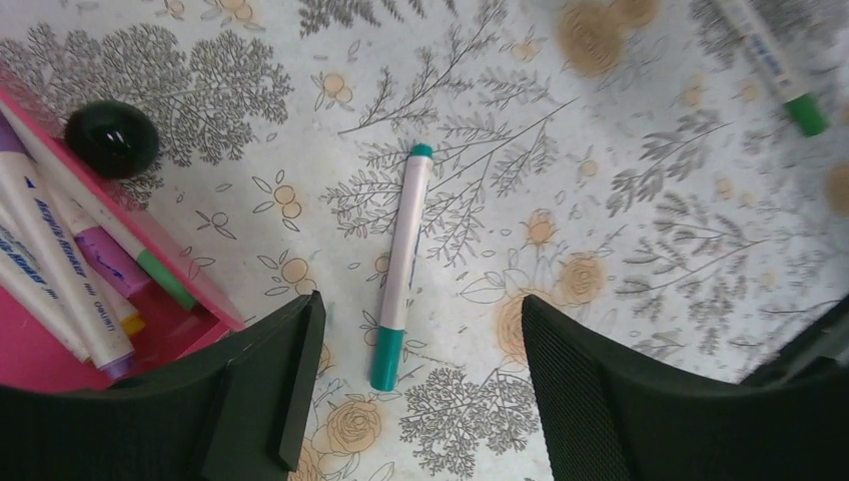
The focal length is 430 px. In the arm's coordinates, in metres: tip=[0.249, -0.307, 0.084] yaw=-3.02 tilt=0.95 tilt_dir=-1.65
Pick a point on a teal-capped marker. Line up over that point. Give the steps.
Teal-capped marker: pixel (419, 162)
Going straight down, the gripper lands at: (386, 290)
Gap right in the image ≈ 0.016 m
Gap up in the image ≈ 0.063 m
Image right, in the arm's axes = (cos(yaw), sin(yaw)) = (cos(-3.02), sin(-3.02)) = (-0.993, -0.121)
Image up, in the arm's axes = (-sin(yaw), cos(yaw)) = (0.121, -0.993)
Move = gap right × image right + gap up × image up = 0.016 × (-0.993, -0.121) + 0.063 × (0.121, -0.993) = (-0.008, -0.064) m
New position = tip + move = (0.249, -0.307) + (-0.008, -0.064) = (0.241, -0.371) m
Length of the move = √((-0.008)² + (-0.064)²) = 0.064 m
Lined up to begin with (within 0.02 m)? 0.064 ≥ 0.02, so no
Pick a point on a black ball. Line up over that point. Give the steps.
Black ball: pixel (110, 132)
Going straight down, the gripper lands at: (386, 290)
Gap right in the image ≈ -0.110 m
Gap up in the image ≈ 0.062 m
Image right, in the arm's axes = (cos(yaw), sin(yaw)) = (cos(-3.02), sin(-3.02)) = (-0.993, -0.121)
Image up, in the arm's axes = (-sin(yaw), cos(yaw)) = (0.121, -0.993)
Move = gap right × image right + gap up × image up = -0.110 × (-0.993, -0.121) + 0.062 × (0.121, -0.993) = (0.117, -0.048) m
New position = tip + move = (0.249, -0.307) + (0.117, -0.048) = (0.366, -0.355) m
Length of the move = √(0.117² + (-0.048)²) = 0.126 m
Lined up to begin with (within 0.02 m)? 0.126 ≥ 0.02, so no
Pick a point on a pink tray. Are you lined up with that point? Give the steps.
Pink tray: pixel (39, 368)
Going straight down, the gripper lands at: (386, 290)
Gap right in the image ≈ -0.143 m
Gap up in the image ≈ -0.030 m
Image right, in the arm's axes = (cos(yaw), sin(yaw)) = (cos(-3.02), sin(-3.02)) = (-0.993, -0.121)
Image up, in the arm's axes = (-sin(yaw), cos(yaw)) = (0.121, -0.993)
Move = gap right × image right + gap up × image up = -0.143 × (-0.993, -0.121) + (-0.030) × (0.121, -0.993) = (0.138, 0.047) m
New position = tip + move = (0.249, -0.307) + (0.138, 0.047) = (0.387, -0.260) m
Length of the move = √(0.138² + 0.047²) = 0.146 m
Lined up (within 0.02 m)? 0.146 ≥ 0.02, so no
